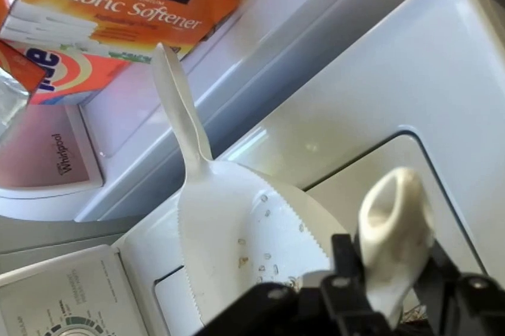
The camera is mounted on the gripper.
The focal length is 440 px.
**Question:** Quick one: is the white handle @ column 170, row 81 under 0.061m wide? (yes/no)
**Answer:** yes

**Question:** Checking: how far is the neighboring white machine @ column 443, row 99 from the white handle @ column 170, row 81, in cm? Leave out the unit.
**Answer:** 25.0

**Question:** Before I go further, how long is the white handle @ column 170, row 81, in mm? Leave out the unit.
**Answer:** 131

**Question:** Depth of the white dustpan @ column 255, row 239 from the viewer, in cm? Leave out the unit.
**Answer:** 47.6

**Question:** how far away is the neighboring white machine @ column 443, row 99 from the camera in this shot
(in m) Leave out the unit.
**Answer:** 0.335

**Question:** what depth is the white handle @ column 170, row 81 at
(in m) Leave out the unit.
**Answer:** 0.416

